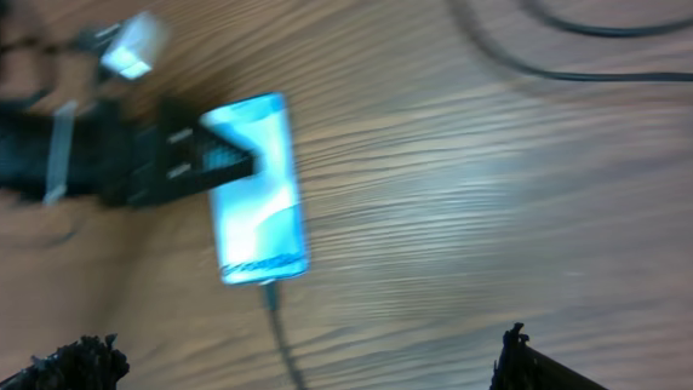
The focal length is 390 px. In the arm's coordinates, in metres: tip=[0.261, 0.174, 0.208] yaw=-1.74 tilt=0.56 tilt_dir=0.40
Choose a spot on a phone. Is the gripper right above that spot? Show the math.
Phone: pixel (256, 201)
Going straight down, the gripper lands at: (401, 273)
Error right in the picture ≈ -0.120 m
Error up in the picture ≈ 0.057 m
Picture right, in the arm's axes = (cos(yaw), sin(yaw)) = (cos(-1.74), sin(-1.74)) = (-0.168, -0.986)
Picture up, in the arm's axes = (-sin(yaw), cos(yaw)) = (0.986, -0.168)
Move = error right · picture right + error up · picture up = -0.120 · (-0.168, -0.986) + 0.057 · (0.986, -0.168) = (0.076, 0.109) m
Target = tip + move = (0.261, 0.174) + (0.076, 0.109) = (0.337, 0.283) m
Distance to move = √(0.076² + 0.109²) = 0.133 m
Lined up (within 0.02 m)? 0.133 ≥ 0.02, so no
